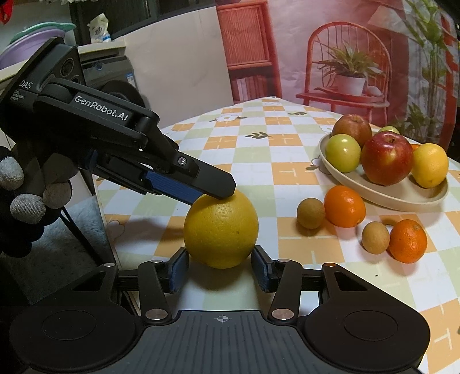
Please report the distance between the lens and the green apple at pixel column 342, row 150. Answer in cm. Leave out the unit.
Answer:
21
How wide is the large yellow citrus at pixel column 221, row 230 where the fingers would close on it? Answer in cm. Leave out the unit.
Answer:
5
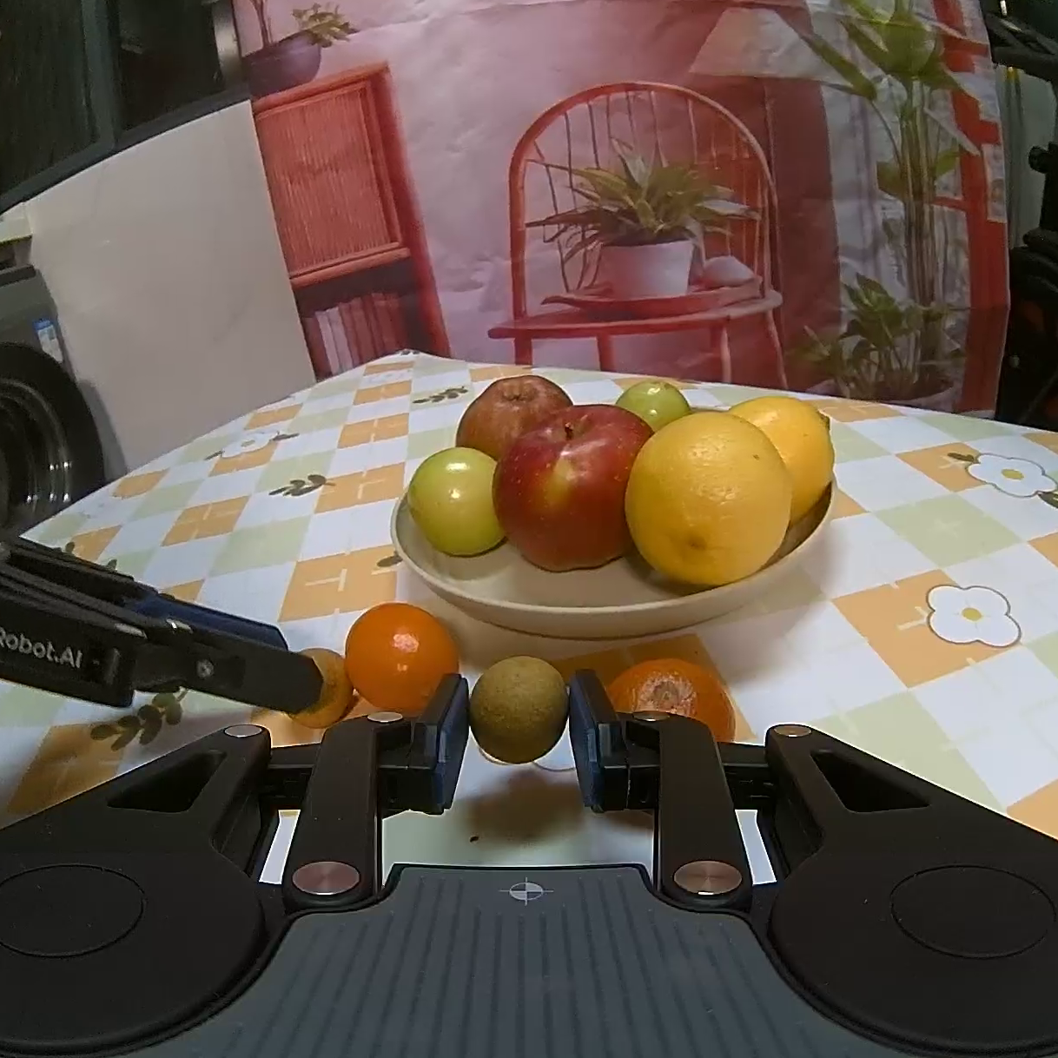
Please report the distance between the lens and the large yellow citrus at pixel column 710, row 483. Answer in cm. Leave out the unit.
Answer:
19
